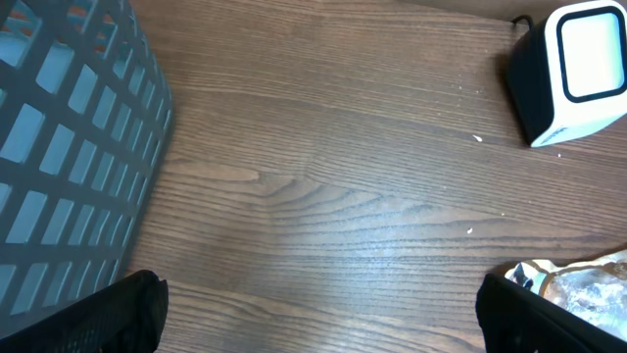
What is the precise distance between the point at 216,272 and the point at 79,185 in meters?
0.156

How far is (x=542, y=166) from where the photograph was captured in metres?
0.358

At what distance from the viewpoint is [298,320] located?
0.304 metres

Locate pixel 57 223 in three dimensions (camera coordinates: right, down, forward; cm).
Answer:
(-14.5, 2.6, 17.7)

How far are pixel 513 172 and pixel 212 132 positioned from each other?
0.338 metres

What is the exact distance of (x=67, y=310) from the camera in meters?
0.070

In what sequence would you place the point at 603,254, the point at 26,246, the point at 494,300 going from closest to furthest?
the point at 494,300, the point at 26,246, the point at 603,254

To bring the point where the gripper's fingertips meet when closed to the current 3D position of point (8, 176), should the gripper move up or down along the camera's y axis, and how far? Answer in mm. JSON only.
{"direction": "up", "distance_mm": 34}

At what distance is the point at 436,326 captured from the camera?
0.309 meters

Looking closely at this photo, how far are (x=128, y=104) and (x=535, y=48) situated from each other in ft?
1.229

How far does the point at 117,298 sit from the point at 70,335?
0.045 ft

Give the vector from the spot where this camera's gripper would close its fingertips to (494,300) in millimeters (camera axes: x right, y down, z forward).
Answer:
(49, -1, -11)

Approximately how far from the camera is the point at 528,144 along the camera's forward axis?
1.181ft

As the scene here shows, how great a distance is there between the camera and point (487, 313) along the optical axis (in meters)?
0.088

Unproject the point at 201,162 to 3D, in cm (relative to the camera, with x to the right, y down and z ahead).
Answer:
(-12.1, -1.6, 33.8)

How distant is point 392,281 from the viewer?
1.042 ft

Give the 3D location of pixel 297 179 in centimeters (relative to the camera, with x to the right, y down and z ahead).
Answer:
(-1.9, 0.3, 33.9)

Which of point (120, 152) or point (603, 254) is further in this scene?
point (603, 254)

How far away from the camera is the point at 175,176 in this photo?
0.333m

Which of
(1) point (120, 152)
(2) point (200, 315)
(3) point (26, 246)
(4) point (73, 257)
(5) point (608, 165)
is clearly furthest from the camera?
(5) point (608, 165)

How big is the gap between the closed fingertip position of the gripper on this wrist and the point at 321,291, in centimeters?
23.0

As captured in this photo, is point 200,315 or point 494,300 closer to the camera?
point 494,300

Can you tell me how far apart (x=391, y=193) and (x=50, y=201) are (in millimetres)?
282

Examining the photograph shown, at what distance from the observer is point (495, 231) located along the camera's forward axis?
336mm

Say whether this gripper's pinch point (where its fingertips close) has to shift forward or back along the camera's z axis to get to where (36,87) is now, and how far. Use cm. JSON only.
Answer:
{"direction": "forward", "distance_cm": 4.8}

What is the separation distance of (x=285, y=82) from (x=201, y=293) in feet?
0.793

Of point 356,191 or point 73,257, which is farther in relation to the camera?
point 356,191
